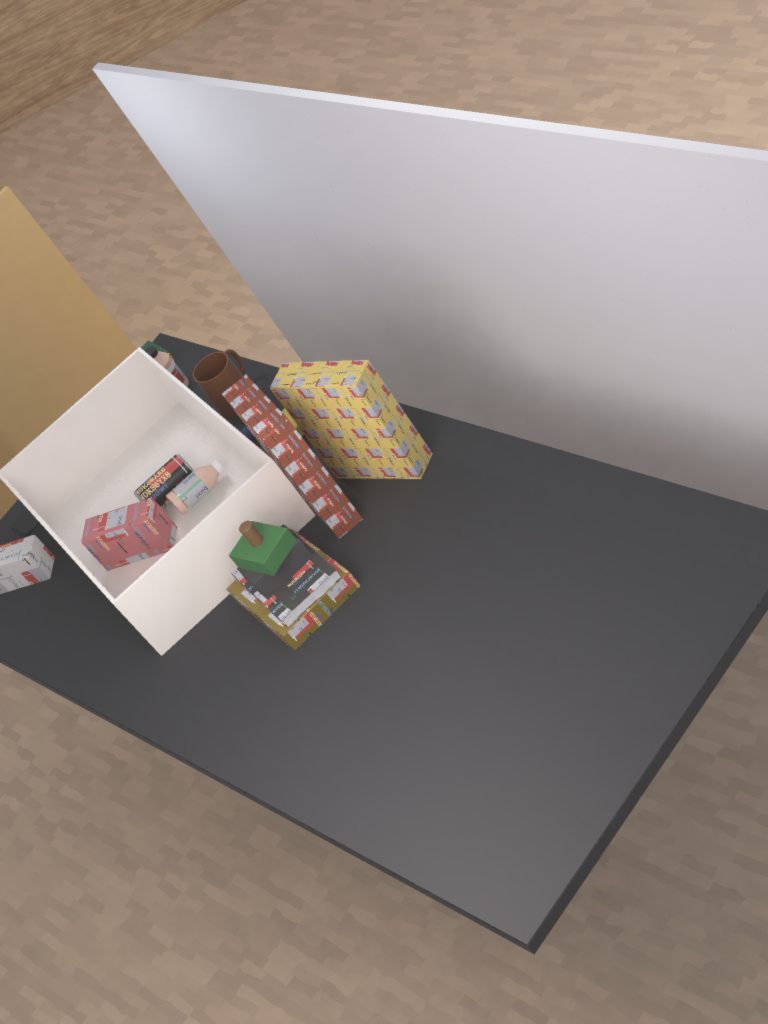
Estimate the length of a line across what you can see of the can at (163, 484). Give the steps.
Physical size ≈ 10.2 cm
Edge pixels: (151, 497), (186, 462)
Apparent size = √((186 - 151)² + (497 - 462)²) = 49 px
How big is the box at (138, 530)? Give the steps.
Physical size ≈ 17.6 cm
Edge pixels: (87, 548), (171, 520)
Apparent size = √((171 - 87)² + (548 - 520)²) = 89 px
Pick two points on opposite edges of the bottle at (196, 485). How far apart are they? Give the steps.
Physical size ≈ 12.4 cm
Edge pixels: (174, 506), (219, 465)
Apparent size = √((219 - 174)² + (506 - 465)²) = 61 px
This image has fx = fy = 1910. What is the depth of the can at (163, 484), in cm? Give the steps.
Depth = focal length × physical size / apparent size = 1910 × 10.2 / 49 = 397.6 cm
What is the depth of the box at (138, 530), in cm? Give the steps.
Depth = focal length × physical size / apparent size = 1910 × 17.6 / 89 = 377.7 cm
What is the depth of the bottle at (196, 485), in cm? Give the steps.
Depth = focal length × physical size / apparent size = 1910 × 12.4 / 61 = 388.3 cm
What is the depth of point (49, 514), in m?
4.086
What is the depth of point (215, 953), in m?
4.152
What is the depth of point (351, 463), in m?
3.669
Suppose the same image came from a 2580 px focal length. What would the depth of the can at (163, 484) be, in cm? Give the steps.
Depth = focal length × physical size / apparent size = 2580 × 10.2 / 49 = 537.1 cm
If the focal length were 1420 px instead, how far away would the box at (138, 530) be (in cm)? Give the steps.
Depth = focal length × physical size / apparent size = 1420 × 17.6 / 89 = 280.8 cm
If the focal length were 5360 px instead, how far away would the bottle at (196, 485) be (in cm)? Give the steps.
Depth = focal length × physical size / apparent size = 5360 × 12.4 / 61 = 1089.6 cm
